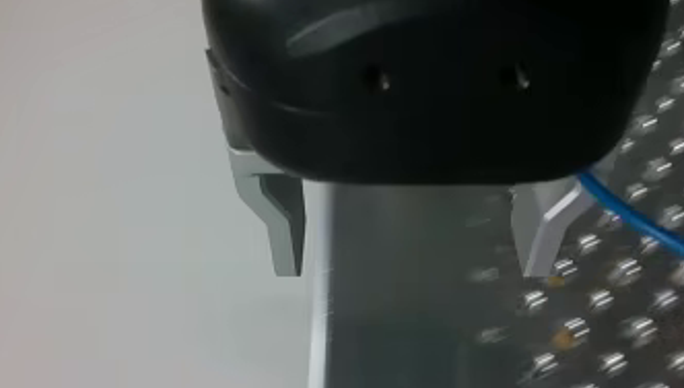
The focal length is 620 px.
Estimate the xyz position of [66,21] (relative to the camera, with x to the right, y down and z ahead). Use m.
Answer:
(-0.113, -0.071, 0.268)

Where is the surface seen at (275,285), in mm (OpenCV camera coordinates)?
(-21, 29, 194)

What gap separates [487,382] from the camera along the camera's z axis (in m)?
0.173

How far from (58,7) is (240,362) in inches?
7.13

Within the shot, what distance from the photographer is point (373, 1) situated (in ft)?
0.237

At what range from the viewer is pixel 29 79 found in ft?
0.817

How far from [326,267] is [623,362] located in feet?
0.302

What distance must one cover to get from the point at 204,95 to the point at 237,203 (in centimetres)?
5.3

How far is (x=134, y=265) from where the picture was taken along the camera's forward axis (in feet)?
0.655

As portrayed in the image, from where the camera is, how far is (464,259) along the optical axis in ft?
0.645

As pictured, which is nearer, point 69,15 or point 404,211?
point 404,211

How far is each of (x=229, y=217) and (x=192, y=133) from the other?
41 mm

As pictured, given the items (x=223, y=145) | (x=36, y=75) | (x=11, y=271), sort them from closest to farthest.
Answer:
(x=11, y=271), (x=223, y=145), (x=36, y=75)

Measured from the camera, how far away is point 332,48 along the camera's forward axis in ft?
0.249

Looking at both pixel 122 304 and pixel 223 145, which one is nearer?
pixel 122 304

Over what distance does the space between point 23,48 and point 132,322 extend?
136 mm

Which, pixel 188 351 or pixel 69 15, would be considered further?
pixel 69 15

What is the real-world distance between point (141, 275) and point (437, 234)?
9.5cm

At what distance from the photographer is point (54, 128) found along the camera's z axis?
9.23 inches

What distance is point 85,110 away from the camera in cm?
24.0

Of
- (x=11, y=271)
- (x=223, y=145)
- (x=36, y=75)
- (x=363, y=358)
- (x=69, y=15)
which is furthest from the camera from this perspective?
(x=69, y=15)

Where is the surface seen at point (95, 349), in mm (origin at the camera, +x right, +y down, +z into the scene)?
(-72, 45, 184)

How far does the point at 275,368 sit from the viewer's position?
178 mm
